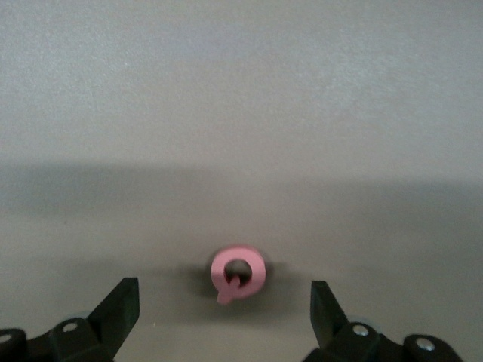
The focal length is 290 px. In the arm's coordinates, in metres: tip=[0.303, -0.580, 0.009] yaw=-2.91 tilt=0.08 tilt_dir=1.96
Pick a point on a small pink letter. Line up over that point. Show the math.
Small pink letter: at (230, 290)
Going straight down, the gripper lands at: (226, 286)
Offset right in the image ~ 0.002 m
Offset up in the image ~ -0.004 m
Image right, in the arm's axes = (cos(yaw), sin(yaw)) = (cos(-2.91), sin(-2.91)) = (-0.973, -0.230)
Image up, in the arm's axes = (-sin(yaw), cos(yaw)) = (0.230, -0.973)
Move = offset right * image right + offset up * image up = 0.002 * (-0.973, -0.230) + (-0.004) * (0.230, -0.973) = (-0.003, 0.003) m
Goal = tip + move = (0.303, -0.580) + (-0.003, 0.003) = (0.300, -0.577) m
Distance to move = sqrt((-0.003)**2 + 0.003**2) = 0.004 m
Lined up already (within 0.02 m)? 0.004 < 0.02, so yes
